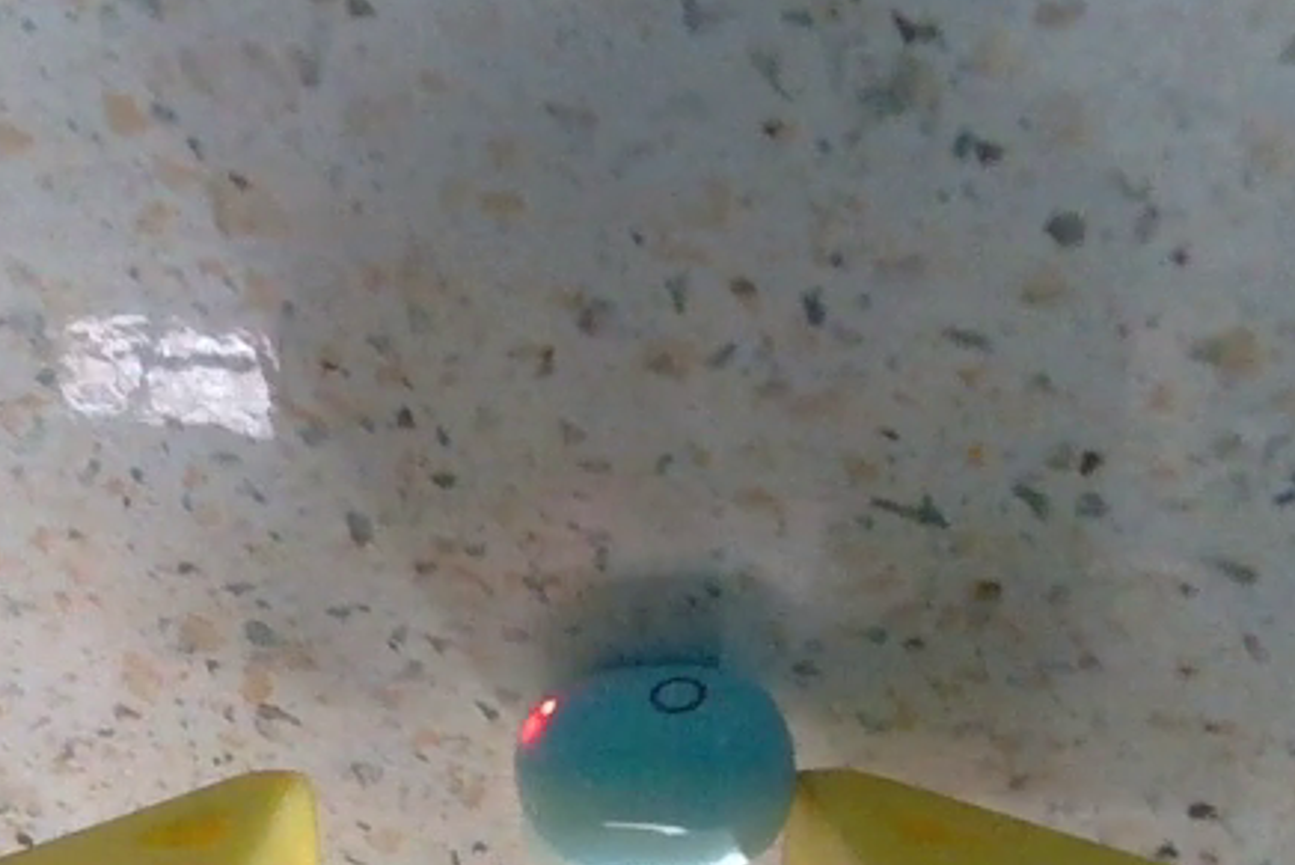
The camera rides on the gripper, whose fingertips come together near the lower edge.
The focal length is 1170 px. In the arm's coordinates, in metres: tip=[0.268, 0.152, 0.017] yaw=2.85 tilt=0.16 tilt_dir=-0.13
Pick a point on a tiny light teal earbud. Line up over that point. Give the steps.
Tiny light teal earbud: pixel (651, 765)
Going straight down, the gripper lands at: (550, 830)
Error right in the image ≈ 0.008 m
Error up in the image ≈ 0.010 m
Image right, in the arm's axes = (cos(yaw), sin(yaw)) = (cos(2.85), sin(2.85)) = (-0.958, 0.287)
Image up, in the arm's axes = (-sin(yaw), cos(yaw)) = (-0.287, -0.958)
Move = error right × image right + error up × image up = 0.008 × (-0.958, 0.287) + 0.010 × (-0.287, -0.958) = (-0.011, -0.007) m
New position = tip + move = (0.268, 0.152) + (-0.011, -0.007) = (0.257, 0.145) m
Distance to move = √((-0.011)² + (-0.007)²) = 0.013 m
Lined up before the move (within 0.02 m)? 0.013 < 0.02, so yes
